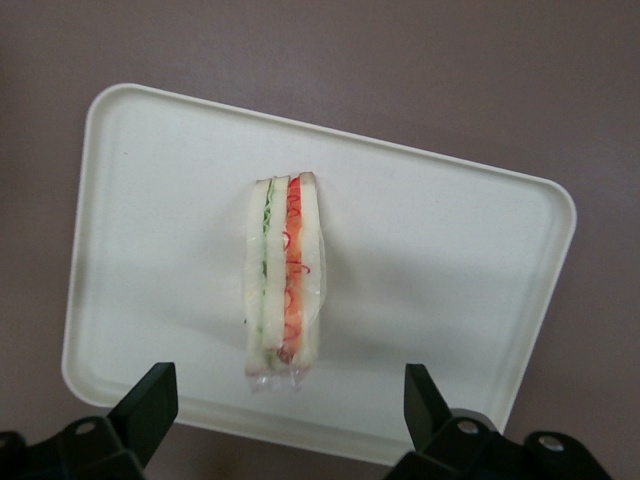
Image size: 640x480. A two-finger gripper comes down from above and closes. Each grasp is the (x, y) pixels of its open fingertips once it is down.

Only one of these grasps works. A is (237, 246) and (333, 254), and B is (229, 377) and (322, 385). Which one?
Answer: A

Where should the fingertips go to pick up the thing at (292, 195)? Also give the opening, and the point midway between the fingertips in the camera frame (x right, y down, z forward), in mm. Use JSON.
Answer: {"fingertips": [[232, 282], [338, 277]], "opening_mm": 73, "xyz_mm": [-26, 24, 266]}

